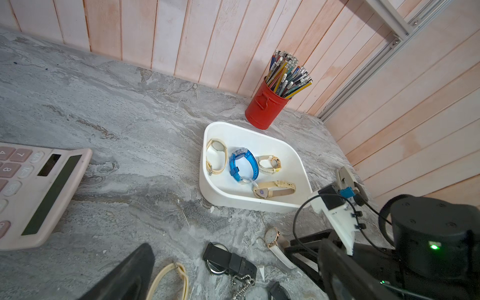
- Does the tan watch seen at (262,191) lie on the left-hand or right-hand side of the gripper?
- Right
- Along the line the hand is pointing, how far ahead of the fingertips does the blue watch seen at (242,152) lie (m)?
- 0.270 m
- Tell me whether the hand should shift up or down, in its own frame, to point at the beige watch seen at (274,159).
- Down
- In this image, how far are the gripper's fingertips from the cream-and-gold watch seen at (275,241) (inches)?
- 9.4 in
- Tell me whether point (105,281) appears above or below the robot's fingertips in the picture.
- Below
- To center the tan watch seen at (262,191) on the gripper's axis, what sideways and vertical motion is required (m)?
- 0.057 m to the right / 0.142 m down
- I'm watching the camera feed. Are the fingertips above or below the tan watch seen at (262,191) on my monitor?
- Below
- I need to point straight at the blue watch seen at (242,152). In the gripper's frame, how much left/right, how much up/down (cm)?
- 1.5 cm to the right / 7.8 cm down
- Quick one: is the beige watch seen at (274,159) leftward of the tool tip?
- No
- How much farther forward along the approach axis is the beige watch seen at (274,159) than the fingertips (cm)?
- 30.9 cm
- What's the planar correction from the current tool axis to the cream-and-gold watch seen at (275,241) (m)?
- 0.072 m to the right / 0.178 m down
